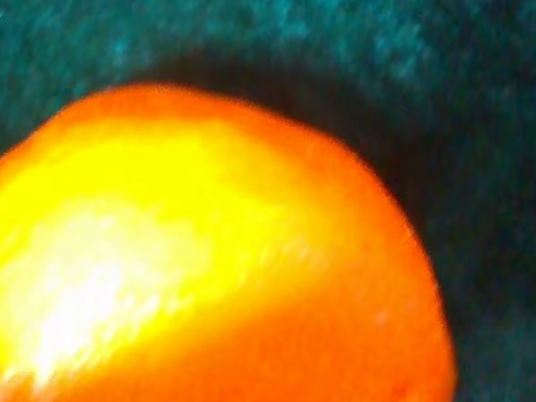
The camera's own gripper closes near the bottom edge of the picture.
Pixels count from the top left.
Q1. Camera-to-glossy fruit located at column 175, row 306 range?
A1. 4.0 inches

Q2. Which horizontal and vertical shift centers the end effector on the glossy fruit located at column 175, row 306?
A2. 0.0 inches left; 0.9 inches up

